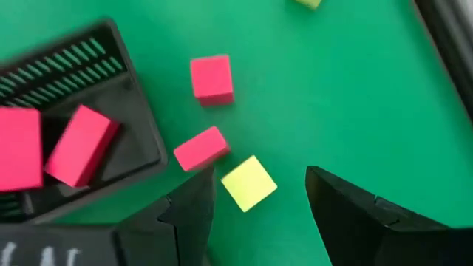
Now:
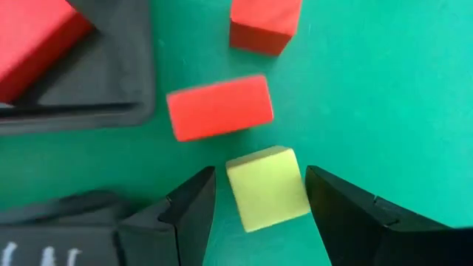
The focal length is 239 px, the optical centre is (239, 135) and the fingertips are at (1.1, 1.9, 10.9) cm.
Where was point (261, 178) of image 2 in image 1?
[242, 177]
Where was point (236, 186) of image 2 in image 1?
[227, 187]
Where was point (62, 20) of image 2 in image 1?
[105, 130]
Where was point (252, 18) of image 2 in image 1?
[206, 91]
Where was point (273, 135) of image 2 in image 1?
[245, 150]
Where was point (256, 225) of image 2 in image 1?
[248, 206]
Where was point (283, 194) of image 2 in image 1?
[258, 182]
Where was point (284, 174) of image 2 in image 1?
[254, 171]
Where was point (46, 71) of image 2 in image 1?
[101, 159]
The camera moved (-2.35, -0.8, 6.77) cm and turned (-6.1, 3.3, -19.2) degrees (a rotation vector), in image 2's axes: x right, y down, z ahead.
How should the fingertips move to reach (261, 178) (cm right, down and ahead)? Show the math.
Same point in image 1: (242, 177)
Lens distortion: small
Corrected for the turn = (242, 177) rotated by (6.1, -3.3, 19.2) degrees = (219, 148)
Parallax in x = 219 − 261 = -42 px
Pixels from centre = 219 − 239 = -20 px
Depth = (focal length × move right − pixels from centre × move ahead) / parallax = (239 × (-2.35) − (-20) × 6.77) / (-42) = (-561.65 − (-135.4)) / (-42) = -426.25 / (-42) = 10.1 cm
Right of the camera = (x − centre x) × depth / focal length = (261 − 239) × 10.1 / 239 = 0.9 cm
Down from the camera = (y − centre y) × depth / focal length = (178 − 135) × 10.1 / 239 = 1.8 cm
From the fingertips = (right, down, depth) − fingertips = (0.9, 1.8, 10.1) − (1.1, 1.9, 10.9) = (-0.2, -0.1, -0.8) cm
Between the fingers? yes
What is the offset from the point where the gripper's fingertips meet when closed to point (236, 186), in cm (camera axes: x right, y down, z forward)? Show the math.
Same point in image 1: (227, 187)
Lens distortion: small
Corrected for the turn = (227, 187) rotated by (6.1, -3.3, 19.2) degrees = (202, 153)
Parallax in x = 202 − 236 = -34 px
Pixels from centre = 202 − 239 = -37 px
Depth = (focal length × move right − pixels from centre × move ahead) / parallax = (239 × (-2.35) − (-37) × 6.77) / (-34) = (-561.65 − (-250.49)) / (-34) = -311.16 / (-34) = 9.2 cm
Right of the camera = (x − centre x) × depth / focal length = (236 − 239) × 9.2 / 239 = -0.1 cm
Down from the camera = (y − centre y) × depth / focal length = (186 − 135) × 9.2 / 239 = 2.0 cm
From the fingertips = (right, down, depth) − fingertips = (-0.1, 2.0, 9.2) − (1.1, 1.9, 10.9) = (-1.2, 0.1, -1.7) cm
Between the fingers? yes
